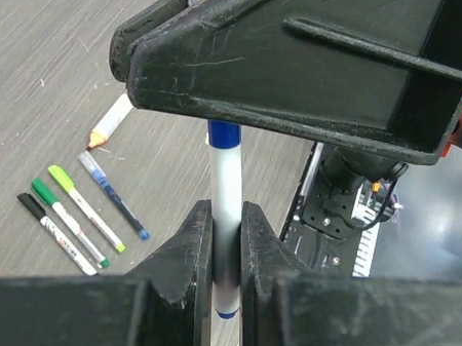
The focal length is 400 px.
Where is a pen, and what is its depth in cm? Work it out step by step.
Location: (86, 158)
Edges: (82, 153), (146, 239)
Apparent size = √((146 − 82)² + (239 − 153)²) = 107 px
Actual size ≈ 14.2 cm
Distance from the camera = focal length × actual size / apparent size = 400 × 14.2 / 107 = 53.1 cm
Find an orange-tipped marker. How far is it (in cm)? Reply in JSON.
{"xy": [118, 112], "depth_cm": 56.4}
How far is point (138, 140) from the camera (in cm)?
56.5
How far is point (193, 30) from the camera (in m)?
0.078
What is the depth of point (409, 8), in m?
0.098
